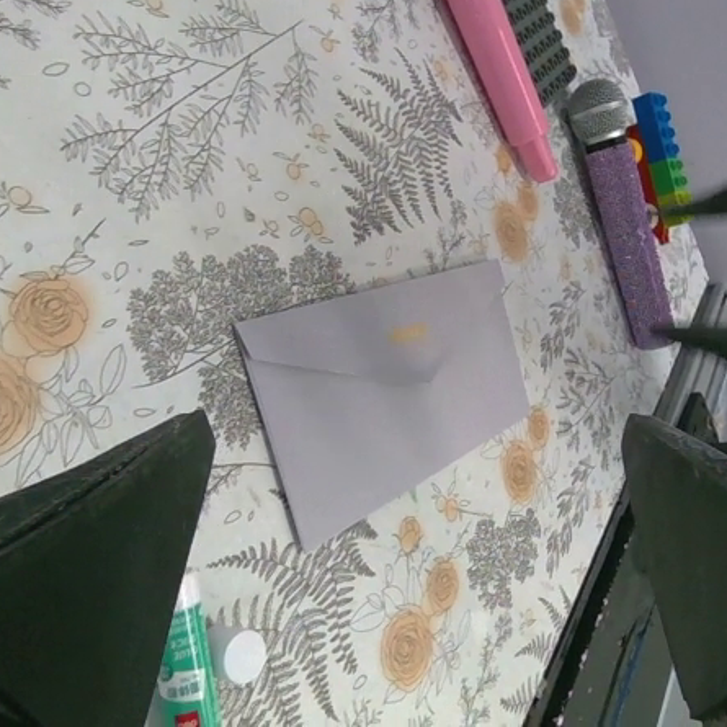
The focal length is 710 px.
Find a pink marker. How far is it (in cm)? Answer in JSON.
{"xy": [513, 77], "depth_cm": 49.4}
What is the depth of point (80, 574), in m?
0.09
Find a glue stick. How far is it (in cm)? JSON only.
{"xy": [187, 685], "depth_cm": 25.2}
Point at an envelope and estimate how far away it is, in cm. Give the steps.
Pixel: (383, 366)
Endpoints: (366, 290), (415, 485)
Apparent size = sqrt((415 - 366)^2 + (485 - 290)^2) = 201 px
True size: about 11.0 cm
Distance = focal length * true size / apparent size = 710 * 11.0 / 201 = 38.9 cm
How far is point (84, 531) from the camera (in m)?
0.10
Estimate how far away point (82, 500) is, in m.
0.10
